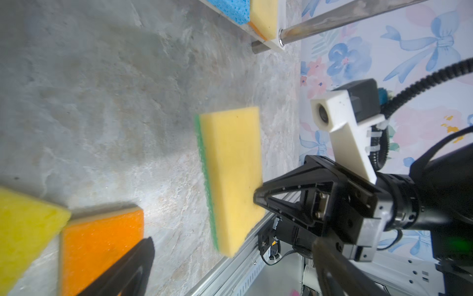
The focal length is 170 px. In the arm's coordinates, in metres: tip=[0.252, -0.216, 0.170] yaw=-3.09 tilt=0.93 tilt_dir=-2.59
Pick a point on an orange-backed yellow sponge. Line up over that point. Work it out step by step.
Orange-backed yellow sponge: pixel (99, 237)
Spot straight below the gripper: (126, 191)
Error right in the image: about -0.031 m
Error up in the image: about -0.033 m
Image right, in the arm's axes = (cos(yaw), sin(yaw)) = (cos(-3.09), sin(-3.09)) = (-0.999, -0.052)
Image up, in the arm's axes = (-sin(yaw), cos(yaw)) = (0.052, -0.999)
Move = error right * image right + error up * image up = -0.031 * (-0.999, -0.052) + (-0.033) * (0.052, -0.999) = (0.029, 0.035) m
New position = tip + move = (0.252, -0.216) + (0.029, 0.035) = (0.281, -0.181) m
Length of the move = sqrt(0.029^2 + 0.035^2) = 0.045 m
Lined up before moving (within 0.02 m)? 0.045 >= 0.02, so no
